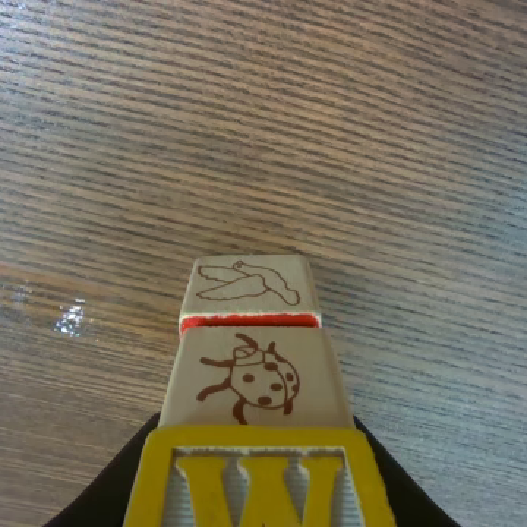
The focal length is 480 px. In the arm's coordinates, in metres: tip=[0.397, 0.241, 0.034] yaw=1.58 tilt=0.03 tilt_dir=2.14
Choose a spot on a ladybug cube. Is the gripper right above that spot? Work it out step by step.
Ladybug cube: at (258, 378)
Where the gripper would land: (253, 324)
Gap right in the image ~ 0.000 m
Gap up in the image ~ 0.021 m, after correcting for the viewing angle (in raw pixels, the point is below the landing spot)
Image right, in the arm's axes = (cos(yaw), sin(yaw)) = (cos(1.58), sin(1.58)) = (-0.009, 1.000)
Image up, in the arm's axes = (-sin(yaw), cos(yaw)) = (-1.000, -0.009)
Move = gap right * image right + gap up * image up = 0.000 * (-0.009, 1.000) + 0.021 * (-1.000, -0.009) = (-0.021, 0.000) m
Goal = tip + move = (0.397, 0.241) + (-0.021, 0.000) = (0.376, 0.241) m
Length of the move = sqrt((-0.021)**2 + 0.000**2) = 0.021 m
Lined up (within 0.02 m)? 0.021 >= 0.02, so no
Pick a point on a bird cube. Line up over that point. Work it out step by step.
Bird cube: at (246, 284)
Where the gripper would land: (253, 324)
Gap right in the image ~ -0.002 m
Gap up in the image ~ 0.022 m
Image right, in the arm's axes = (cos(yaw), sin(yaw)) = (cos(1.58), sin(1.58)) = (-0.009, 1.000)
Image up, in the arm's axes = (-sin(yaw), cos(yaw)) = (-1.000, -0.009)
Move = gap right * image right + gap up * image up = -0.002 * (-0.009, 1.000) + 0.022 * (-1.000, -0.009) = (-0.022, -0.002) m
Goal = tip + move = (0.397, 0.241) + (-0.022, -0.002) = (0.375, 0.239) m
Length of the move = sqrt((-0.022)**2 + (-0.002)**2) = 0.022 m
Already lined up (within 0.02 m)? 0.022 >= 0.02, so no
